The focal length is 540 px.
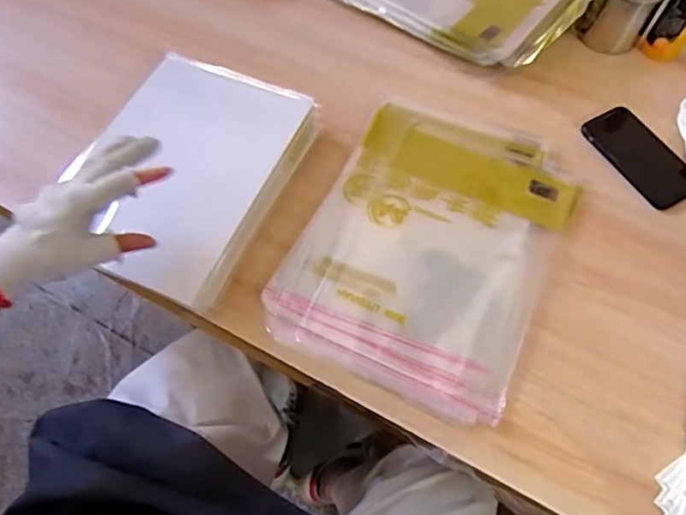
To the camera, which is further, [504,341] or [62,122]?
[62,122]

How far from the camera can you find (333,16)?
78.2 centimetres

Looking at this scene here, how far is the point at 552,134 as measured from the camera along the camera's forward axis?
0.698 metres

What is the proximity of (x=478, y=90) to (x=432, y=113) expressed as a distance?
73mm

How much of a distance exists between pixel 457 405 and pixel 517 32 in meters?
0.514

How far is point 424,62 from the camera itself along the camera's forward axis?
738 mm

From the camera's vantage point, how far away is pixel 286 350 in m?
0.559

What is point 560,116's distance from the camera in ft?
2.351

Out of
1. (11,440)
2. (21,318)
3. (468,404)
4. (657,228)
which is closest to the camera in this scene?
(468,404)

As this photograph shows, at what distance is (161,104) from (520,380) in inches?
18.93

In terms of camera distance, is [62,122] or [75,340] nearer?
[62,122]

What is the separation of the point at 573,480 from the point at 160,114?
562mm

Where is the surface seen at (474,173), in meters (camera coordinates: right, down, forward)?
(0.160, -0.102, 0.667)

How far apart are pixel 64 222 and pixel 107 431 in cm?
24.2

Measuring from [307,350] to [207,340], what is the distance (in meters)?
0.171

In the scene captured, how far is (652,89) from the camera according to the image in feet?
2.451

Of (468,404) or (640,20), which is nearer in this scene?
(468,404)

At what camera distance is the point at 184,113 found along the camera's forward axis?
1.911 ft

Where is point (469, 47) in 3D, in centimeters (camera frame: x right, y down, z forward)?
(17.0, -28.2, 74.1)

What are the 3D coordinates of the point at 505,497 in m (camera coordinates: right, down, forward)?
(0.160, 0.237, 0.529)

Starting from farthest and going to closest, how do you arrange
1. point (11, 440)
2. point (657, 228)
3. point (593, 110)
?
point (11, 440), point (593, 110), point (657, 228)

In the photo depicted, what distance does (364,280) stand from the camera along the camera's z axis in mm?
597

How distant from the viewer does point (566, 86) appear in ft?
2.452
